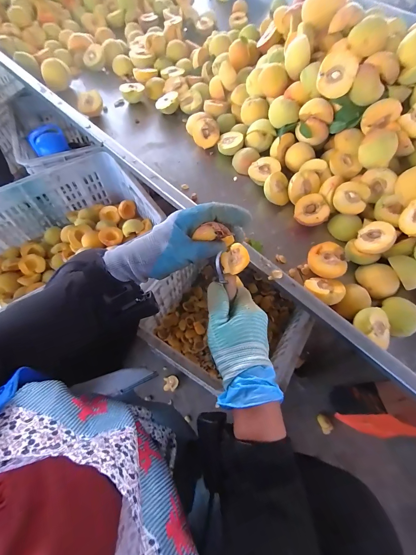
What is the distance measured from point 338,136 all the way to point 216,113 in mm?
282

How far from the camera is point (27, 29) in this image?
72.7 centimetres

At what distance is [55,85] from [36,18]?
1.082ft

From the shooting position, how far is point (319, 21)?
18.03 inches

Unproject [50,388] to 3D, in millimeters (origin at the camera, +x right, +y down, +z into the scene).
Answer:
(-164, 116, 262)

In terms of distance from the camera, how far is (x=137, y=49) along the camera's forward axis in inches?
27.08

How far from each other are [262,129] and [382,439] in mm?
797

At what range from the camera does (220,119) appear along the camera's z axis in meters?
0.581

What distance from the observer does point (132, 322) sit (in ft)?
1.189

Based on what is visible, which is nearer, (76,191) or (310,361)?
(310,361)

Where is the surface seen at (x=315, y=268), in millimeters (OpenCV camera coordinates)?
(172, -15, 400)

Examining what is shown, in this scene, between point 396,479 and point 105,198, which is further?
point 105,198

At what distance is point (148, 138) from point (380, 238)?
0.513 meters

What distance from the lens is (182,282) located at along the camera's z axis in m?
0.713

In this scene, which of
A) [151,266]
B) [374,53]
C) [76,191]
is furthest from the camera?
[76,191]

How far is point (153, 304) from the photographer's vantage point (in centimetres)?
36.2

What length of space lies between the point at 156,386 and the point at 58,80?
852 mm

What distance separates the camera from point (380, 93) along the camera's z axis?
412 mm

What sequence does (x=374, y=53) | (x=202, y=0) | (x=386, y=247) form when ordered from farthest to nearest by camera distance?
(x=202, y=0) > (x=374, y=53) > (x=386, y=247)

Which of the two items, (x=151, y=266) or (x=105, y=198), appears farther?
(x=105, y=198)

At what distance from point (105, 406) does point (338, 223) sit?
448mm

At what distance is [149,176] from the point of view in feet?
1.482

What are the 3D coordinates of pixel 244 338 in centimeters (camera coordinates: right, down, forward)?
(4.0, 6.7, 27.7)
